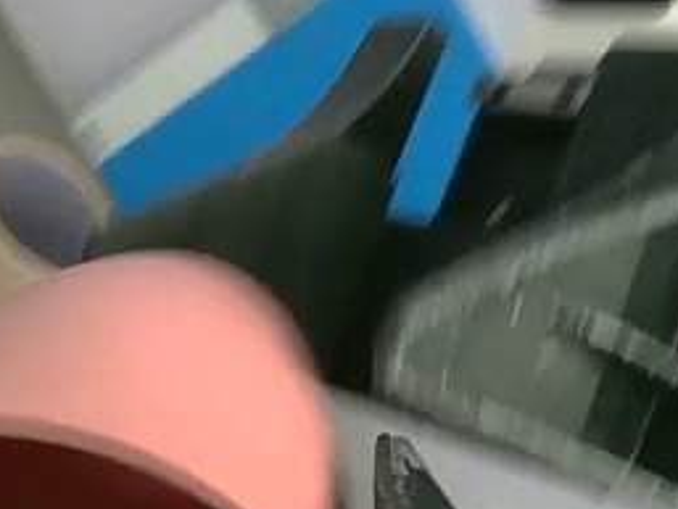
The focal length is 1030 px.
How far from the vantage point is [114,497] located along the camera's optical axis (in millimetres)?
185

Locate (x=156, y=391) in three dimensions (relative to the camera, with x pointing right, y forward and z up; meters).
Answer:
(-0.021, 0.117, -0.016)

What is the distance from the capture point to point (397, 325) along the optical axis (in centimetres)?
14.6

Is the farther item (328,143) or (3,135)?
(3,135)

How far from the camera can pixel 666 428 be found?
0.632 feet

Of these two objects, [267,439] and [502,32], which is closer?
[267,439]

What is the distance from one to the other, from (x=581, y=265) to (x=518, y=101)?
3.83 inches

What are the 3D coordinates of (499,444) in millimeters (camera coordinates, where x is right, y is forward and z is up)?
(26, 165, -31)

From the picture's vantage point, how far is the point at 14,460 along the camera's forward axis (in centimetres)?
16.9

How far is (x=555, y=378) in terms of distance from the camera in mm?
173

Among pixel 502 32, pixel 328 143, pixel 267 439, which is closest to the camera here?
pixel 267 439

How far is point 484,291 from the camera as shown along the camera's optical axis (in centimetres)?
15.6

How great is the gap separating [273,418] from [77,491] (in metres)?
0.066

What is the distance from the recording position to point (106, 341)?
12.6 centimetres

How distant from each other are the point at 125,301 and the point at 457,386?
2.00 inches

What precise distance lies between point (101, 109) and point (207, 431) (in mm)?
718

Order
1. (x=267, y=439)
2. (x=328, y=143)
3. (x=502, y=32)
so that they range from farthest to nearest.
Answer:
1. (x=502, y=32)
2. (x=328, y=143)
3. (x=267, y=439)

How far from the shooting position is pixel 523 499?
74.4cm

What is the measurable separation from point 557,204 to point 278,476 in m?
0.136

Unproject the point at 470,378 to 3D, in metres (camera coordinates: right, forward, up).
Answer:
(0.020, 0.157, -0.019)

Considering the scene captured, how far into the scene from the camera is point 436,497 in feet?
0.379

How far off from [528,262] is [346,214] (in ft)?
0.309
